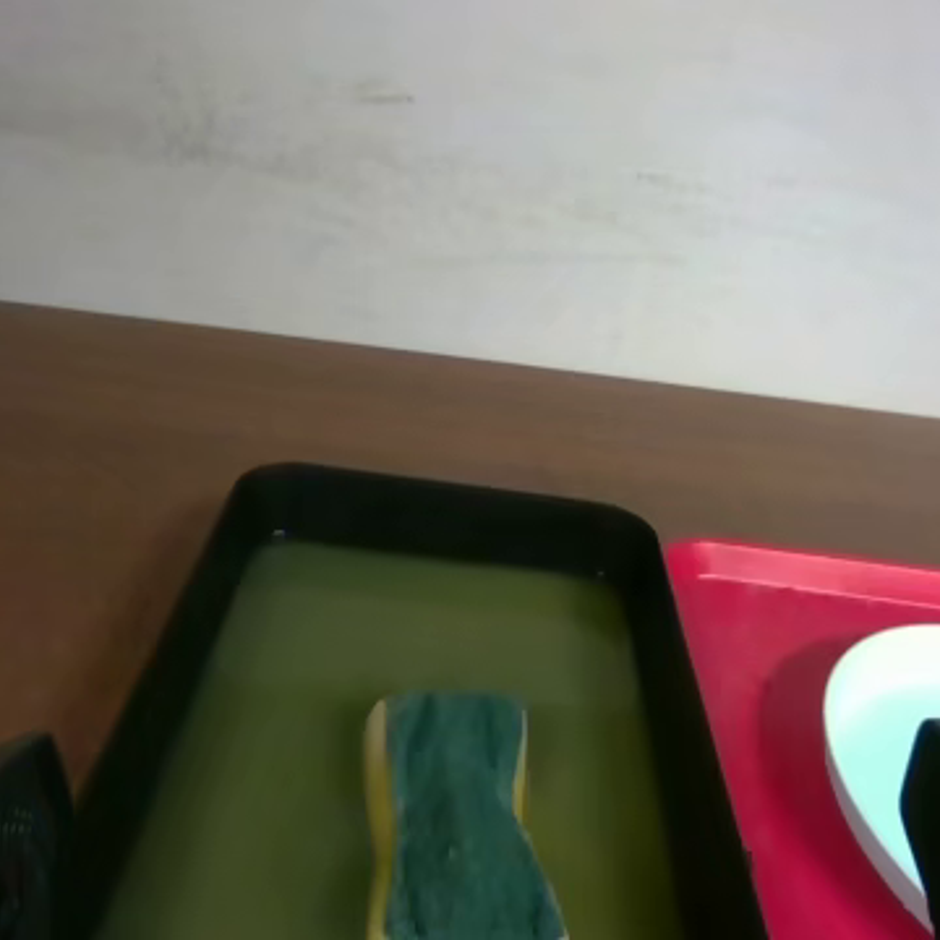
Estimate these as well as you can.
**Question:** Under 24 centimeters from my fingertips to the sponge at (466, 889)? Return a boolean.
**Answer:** True

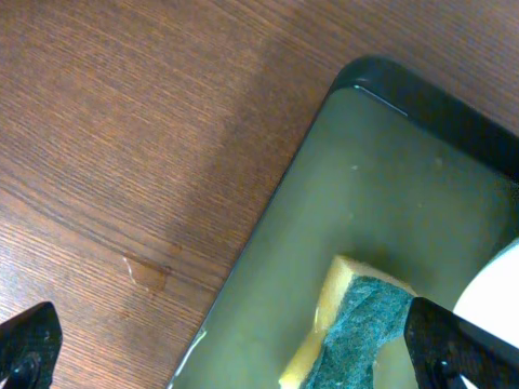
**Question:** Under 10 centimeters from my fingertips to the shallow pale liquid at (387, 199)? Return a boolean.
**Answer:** False

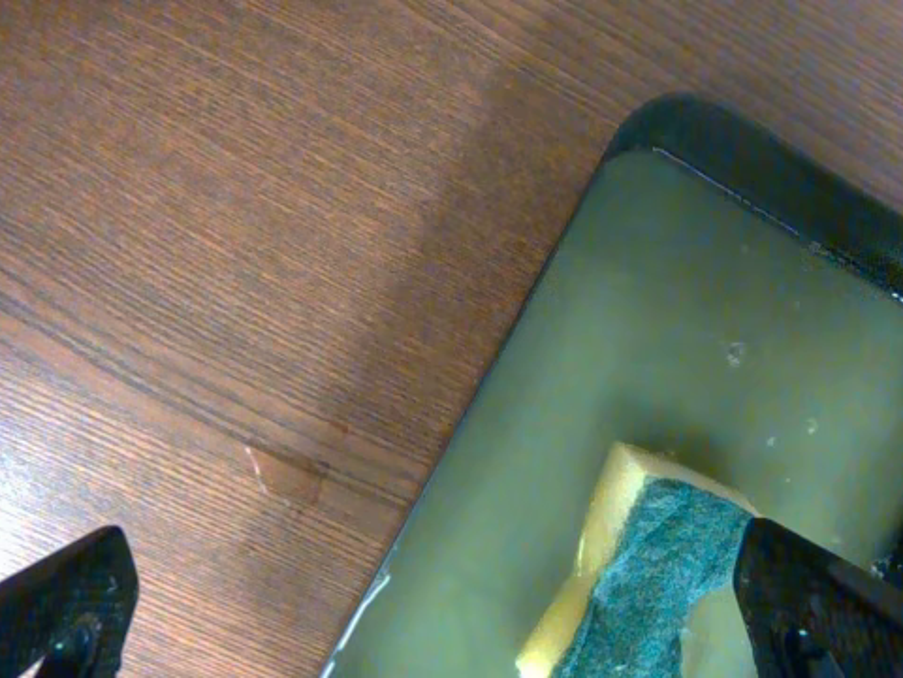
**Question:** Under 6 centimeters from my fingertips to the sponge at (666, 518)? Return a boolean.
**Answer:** False

